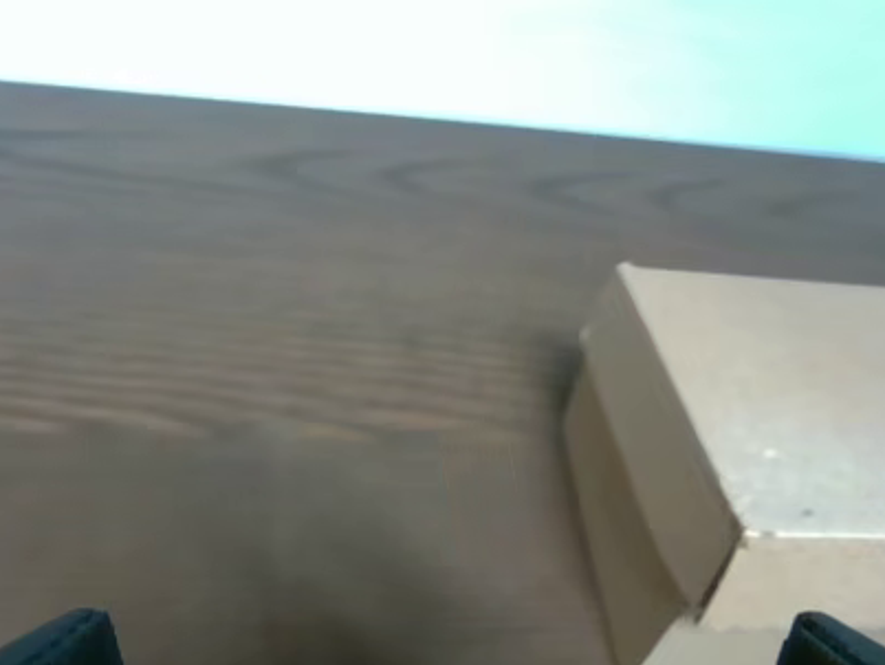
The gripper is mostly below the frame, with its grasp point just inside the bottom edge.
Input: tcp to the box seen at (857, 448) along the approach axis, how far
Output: ~12.2 cm
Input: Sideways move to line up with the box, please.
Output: 13.0 cm to the right
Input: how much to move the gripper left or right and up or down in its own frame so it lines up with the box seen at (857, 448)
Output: 13.0 cm to the right and 4.0 cm down
